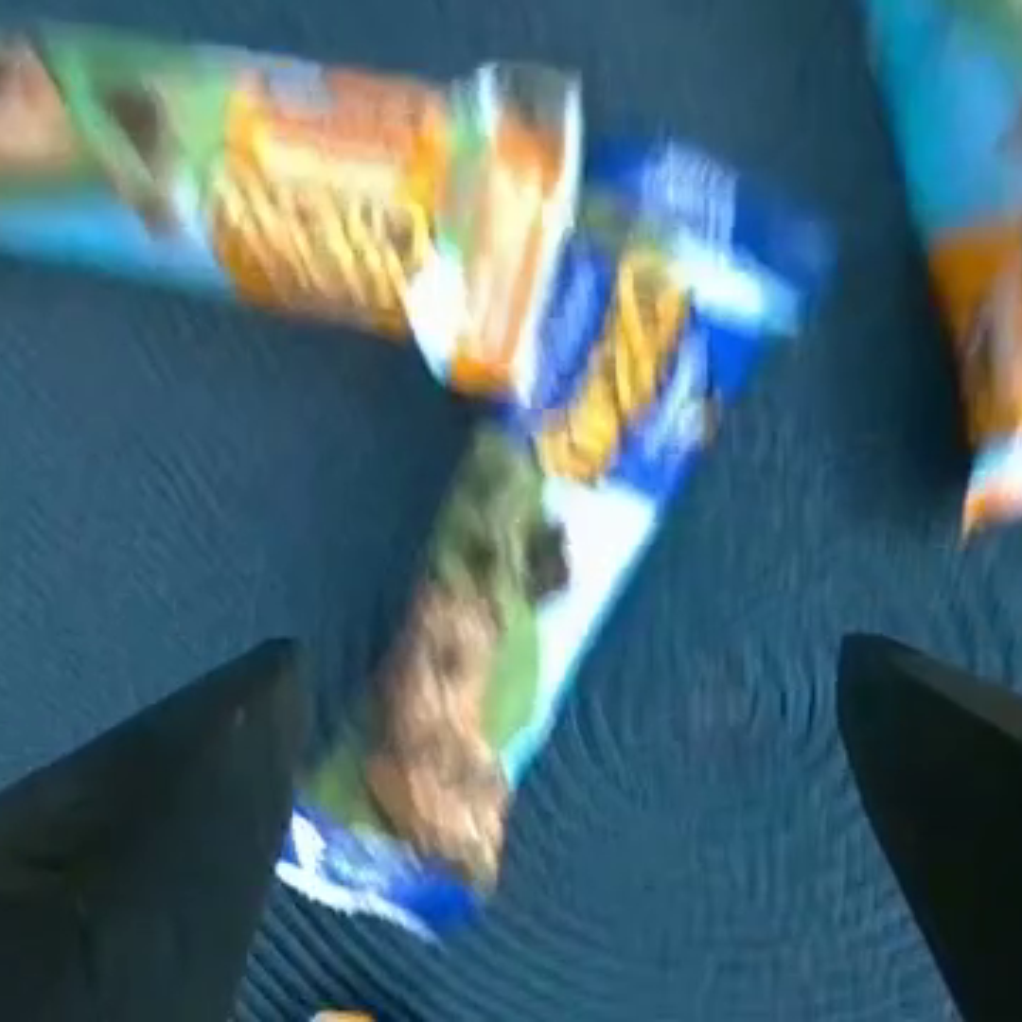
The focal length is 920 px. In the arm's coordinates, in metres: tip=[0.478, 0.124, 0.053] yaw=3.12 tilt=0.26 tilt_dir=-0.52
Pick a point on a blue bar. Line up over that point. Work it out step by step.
Blue bar: at (546, 540)
Where the gripper would land: (609, 581)
Error right in the image ≈ -0.009 m
Error up in the image ≈ 0.006 m
Image right, in the arm's axes = (cos(yaw), sin(yaw)) = (cos(3.12), sin(3.12)) = (-1.000, 0.022)
Image up, in the arm's axes = (-sin(yaw), cos(yaw)) = (-0.022, -1.000)
Move = error right × image right + error up × image up = -0.009 × (-1.000, 0.022) + 0.006 × (-0.022, -1.000) = (0.009, -0.006) m
Target = tip + move = (0.478, 0.124) + (0.009, -0.006) = (0.487, 0.118) m
Distance to move = √(0.009² + (-0.006)²) = 0.011 m
Lined up already (within 0.02 m)? 0.011 < 0.02, so yes
